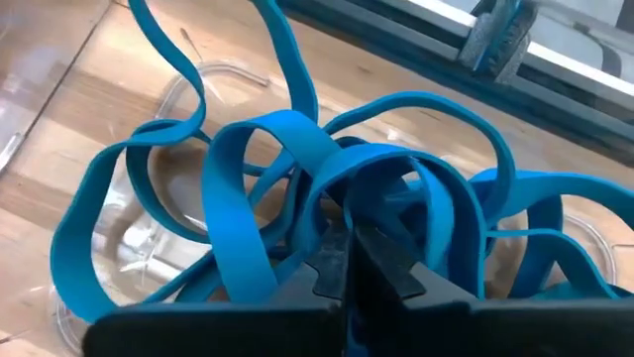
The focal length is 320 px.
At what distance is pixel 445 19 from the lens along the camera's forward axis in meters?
0.145

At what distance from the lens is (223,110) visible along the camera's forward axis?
151mm

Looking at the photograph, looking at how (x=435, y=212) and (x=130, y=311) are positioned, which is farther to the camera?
(x=435, y=212)

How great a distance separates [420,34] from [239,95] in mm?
89

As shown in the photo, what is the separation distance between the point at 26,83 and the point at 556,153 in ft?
0.834

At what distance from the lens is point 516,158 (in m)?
0.153

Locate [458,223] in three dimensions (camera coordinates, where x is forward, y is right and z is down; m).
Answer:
(0.106, 0.045, 0.015)

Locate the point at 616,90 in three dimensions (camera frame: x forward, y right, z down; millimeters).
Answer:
(140, 129, -38)

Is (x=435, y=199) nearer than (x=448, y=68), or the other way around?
(x=435, y=199)

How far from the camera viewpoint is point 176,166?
0.476 ft

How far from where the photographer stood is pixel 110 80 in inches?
5.99

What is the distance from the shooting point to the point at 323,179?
93 mm

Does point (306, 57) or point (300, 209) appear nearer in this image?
point (300, 209)

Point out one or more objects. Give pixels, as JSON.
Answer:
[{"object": "blue bands", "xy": [259, 188]}]

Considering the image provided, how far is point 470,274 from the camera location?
10.5 cm

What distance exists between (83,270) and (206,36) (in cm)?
11.7

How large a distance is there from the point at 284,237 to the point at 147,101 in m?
0.094

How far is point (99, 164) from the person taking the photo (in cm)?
11.7
